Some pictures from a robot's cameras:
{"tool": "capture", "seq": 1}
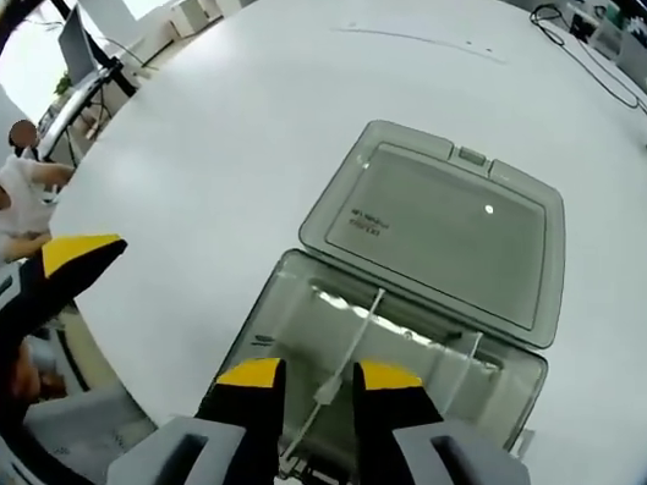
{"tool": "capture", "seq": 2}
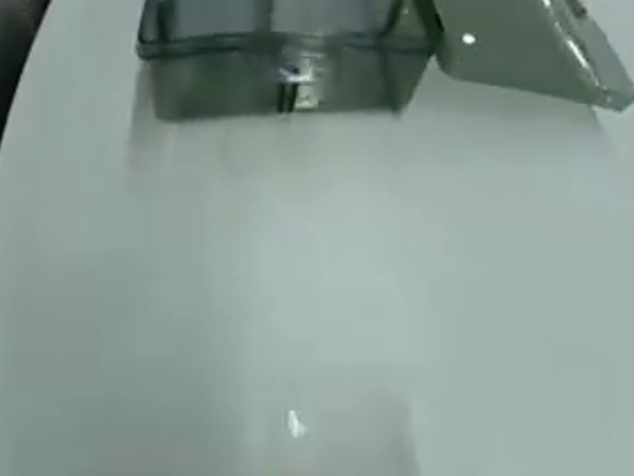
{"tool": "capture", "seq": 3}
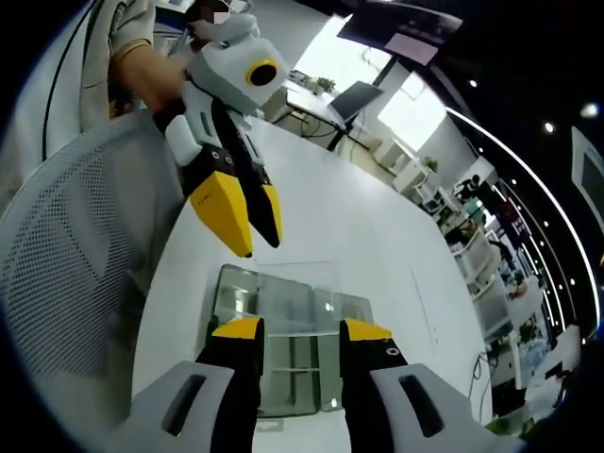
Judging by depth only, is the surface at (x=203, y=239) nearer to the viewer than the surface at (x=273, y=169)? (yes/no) yes
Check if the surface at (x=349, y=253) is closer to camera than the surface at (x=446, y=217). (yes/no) yes
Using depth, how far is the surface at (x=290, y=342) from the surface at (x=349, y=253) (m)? 0.234
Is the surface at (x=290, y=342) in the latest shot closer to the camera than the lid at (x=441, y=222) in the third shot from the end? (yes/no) no
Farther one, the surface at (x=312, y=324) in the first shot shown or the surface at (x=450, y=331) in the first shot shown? surface at (x=312, y=324) in the first shot shown
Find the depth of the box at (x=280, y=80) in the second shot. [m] 0.181
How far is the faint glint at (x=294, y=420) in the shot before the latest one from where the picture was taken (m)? 0.151
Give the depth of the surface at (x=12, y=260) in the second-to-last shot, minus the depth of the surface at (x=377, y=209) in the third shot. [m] -0.467
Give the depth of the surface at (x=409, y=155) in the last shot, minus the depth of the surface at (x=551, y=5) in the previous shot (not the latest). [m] 3.483
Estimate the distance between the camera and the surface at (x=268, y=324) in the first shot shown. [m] 0.146
